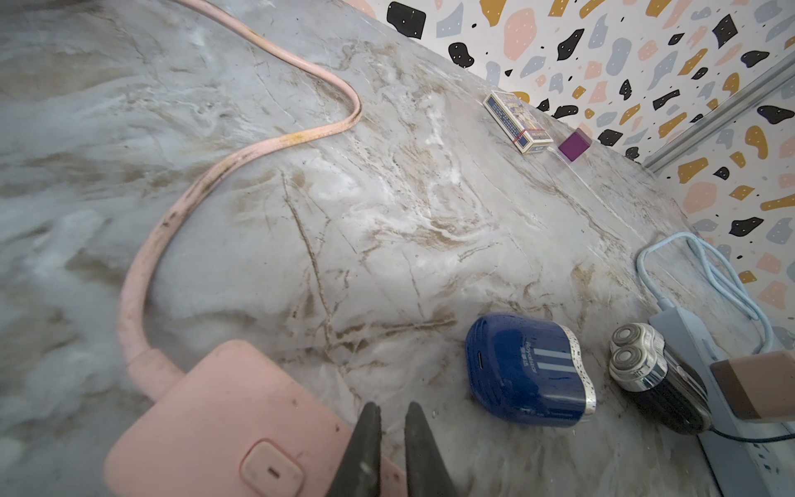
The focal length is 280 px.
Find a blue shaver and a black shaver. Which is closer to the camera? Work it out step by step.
Blue shaver: pixel (529, 370), depth ≈ 13.9 cm
Black shaver: pixel (653, 378), depth ≈ 19.4 cm
Comparison: 13.9 < 19.4
Answer: blue shaver
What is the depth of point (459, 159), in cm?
27.3
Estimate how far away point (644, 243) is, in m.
0.392
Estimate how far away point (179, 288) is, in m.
0.116
